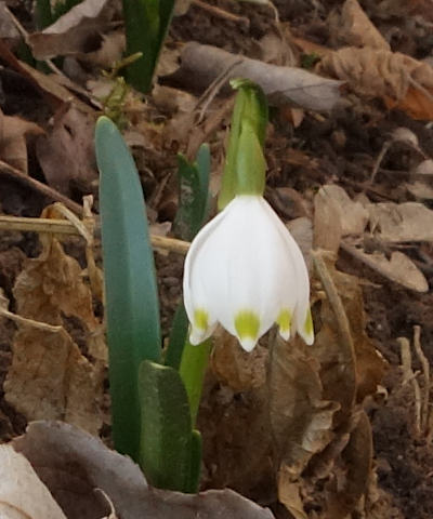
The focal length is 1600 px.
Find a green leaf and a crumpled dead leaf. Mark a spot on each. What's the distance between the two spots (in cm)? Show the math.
Green leaf: pixel (125, 282), depth ≈ 26.0 cm
Crumpled dead leaf: pixel (56, 349), depth ≈ 27.8 cm
Difference in the image plane ≈ 1.8 cm
Depth difference = 27.8 - 26.0 = 1.8 cm
Total distance = sqrt(difference in the image plane^2 + depth difference^2) = sqrt(1.8^2 + 1.8^2) = 2.5 cm
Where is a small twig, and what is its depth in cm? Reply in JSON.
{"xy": [425, 376], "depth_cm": 31.2}
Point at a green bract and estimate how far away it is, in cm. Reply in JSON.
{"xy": [245, 144], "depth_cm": 23.2}
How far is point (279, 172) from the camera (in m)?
0.390
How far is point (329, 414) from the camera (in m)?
0.269
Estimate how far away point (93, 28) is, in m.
0.403
